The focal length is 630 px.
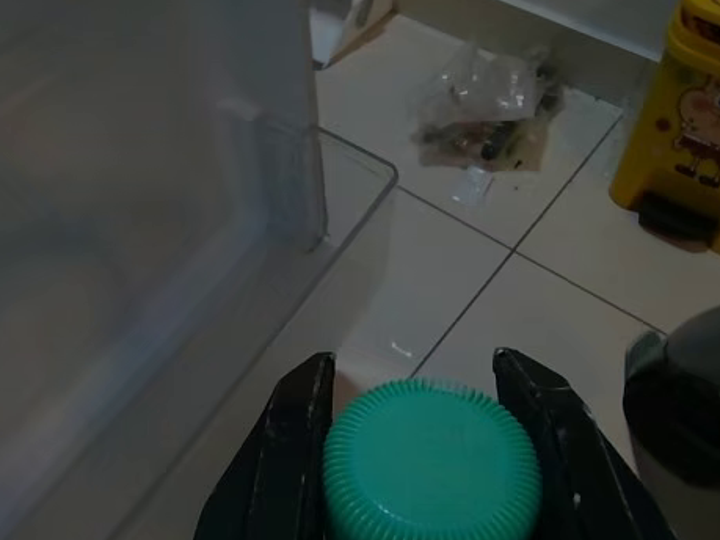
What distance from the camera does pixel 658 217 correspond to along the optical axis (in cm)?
81.7

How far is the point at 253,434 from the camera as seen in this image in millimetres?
93

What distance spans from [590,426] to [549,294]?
72.8 cm

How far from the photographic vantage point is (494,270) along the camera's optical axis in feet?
2.624

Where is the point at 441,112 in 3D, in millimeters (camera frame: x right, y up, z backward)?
(110, 213, -863)

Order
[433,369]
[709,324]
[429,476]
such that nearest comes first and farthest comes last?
[429,476] < [709,324] < [433,369]

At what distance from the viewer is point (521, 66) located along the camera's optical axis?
865 mm

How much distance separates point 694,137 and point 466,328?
1.143 feet

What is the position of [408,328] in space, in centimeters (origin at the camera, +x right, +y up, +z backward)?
(5.7, -7.1, -74.8)

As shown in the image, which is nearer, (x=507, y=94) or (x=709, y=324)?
(x=709, y=324)

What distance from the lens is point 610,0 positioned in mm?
891

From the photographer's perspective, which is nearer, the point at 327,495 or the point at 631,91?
the point at 327,495

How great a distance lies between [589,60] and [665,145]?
0.244 m

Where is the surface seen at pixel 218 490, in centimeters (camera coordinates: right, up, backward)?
(-1.8, -2.8, -7.9)

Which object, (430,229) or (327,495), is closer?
(327,495)

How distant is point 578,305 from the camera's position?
77.6 centimetres

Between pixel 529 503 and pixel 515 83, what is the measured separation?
0.842 m

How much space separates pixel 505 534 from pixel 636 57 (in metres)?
0.977

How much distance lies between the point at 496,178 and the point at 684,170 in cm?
23.7

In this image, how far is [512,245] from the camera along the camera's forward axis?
0.822 meters

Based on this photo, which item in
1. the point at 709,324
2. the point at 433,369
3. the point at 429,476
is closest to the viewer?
the point at 429,476

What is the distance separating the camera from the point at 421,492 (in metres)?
0.072

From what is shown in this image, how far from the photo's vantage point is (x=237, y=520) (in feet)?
0.233
